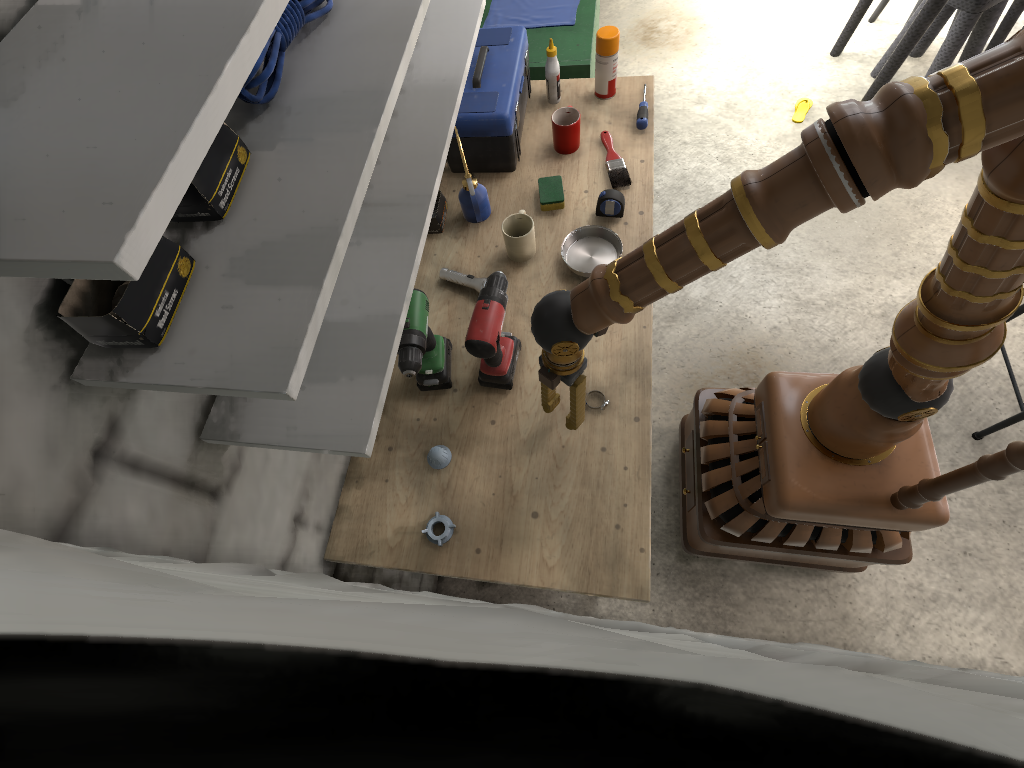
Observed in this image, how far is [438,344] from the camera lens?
43.47 inches

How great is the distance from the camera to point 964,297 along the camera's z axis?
25.43 inches

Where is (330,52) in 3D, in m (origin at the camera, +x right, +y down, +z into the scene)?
(-0.249, -0.454, 0.670)

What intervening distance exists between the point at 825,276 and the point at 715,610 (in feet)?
4.94

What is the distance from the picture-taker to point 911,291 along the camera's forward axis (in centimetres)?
207.2

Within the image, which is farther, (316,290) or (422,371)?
(422,371)

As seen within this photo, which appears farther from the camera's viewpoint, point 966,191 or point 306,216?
point 966,191

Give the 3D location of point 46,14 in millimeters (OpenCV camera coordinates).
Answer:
(-402, -319, 422)

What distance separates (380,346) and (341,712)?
650 mm

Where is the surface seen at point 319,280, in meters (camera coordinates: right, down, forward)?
(-0.195, -0.105, 0.496)

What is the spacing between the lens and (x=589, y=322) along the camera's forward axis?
66.0cm

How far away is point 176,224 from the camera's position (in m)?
0.56

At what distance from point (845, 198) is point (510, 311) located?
805 millimetres

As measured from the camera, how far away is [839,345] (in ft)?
6.59

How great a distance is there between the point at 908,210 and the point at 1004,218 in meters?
2.25

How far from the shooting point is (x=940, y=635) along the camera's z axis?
1551 mm

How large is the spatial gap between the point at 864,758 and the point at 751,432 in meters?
1.48

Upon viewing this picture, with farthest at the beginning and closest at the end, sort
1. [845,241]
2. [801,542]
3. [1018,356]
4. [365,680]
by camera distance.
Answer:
[845,241]
[1018,356]
[801,542]
[365,680]

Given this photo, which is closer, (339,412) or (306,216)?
(306,216)

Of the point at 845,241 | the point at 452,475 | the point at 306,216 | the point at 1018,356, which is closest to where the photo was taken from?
the point at 306,216

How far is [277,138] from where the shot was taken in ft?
1.98

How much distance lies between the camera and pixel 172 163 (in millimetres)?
313

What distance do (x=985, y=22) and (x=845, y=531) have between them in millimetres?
2666
